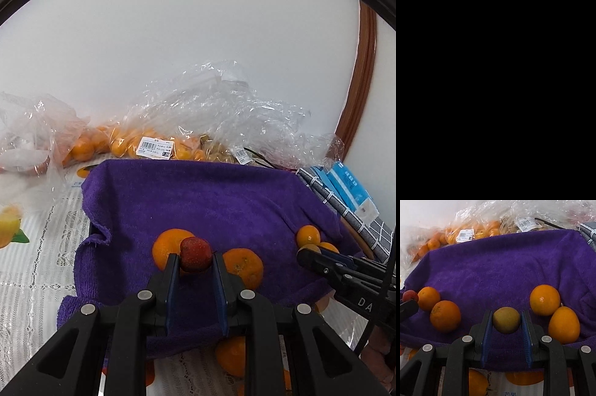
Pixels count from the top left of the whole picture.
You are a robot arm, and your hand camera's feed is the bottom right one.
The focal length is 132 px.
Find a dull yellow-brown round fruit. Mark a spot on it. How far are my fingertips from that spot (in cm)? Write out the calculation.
Where the fingertips would meet: at (507, 316), depth ~ 12.9 cm
Dull yellow-brown round fruit: at (506, 320), depth ~ 10.5 cm
Ahead = object depth - fingertip depth = 10.5 - 12.9 = -2.4 cm
Right of the fingertips ~ -0.1 cm
Down from the fingertips ~ -0.4 cm
Total distance = sqrt(ahead**2 + right**2 + down**2) = sqrt((-2.4)**2 + (-0.1)**2 + (-0.4)**2) = 2.4 cm
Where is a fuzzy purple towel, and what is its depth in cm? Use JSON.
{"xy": [504, 267], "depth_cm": 22.1}
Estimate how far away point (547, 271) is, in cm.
19.0
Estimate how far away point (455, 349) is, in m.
0.067
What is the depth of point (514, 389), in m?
0.095
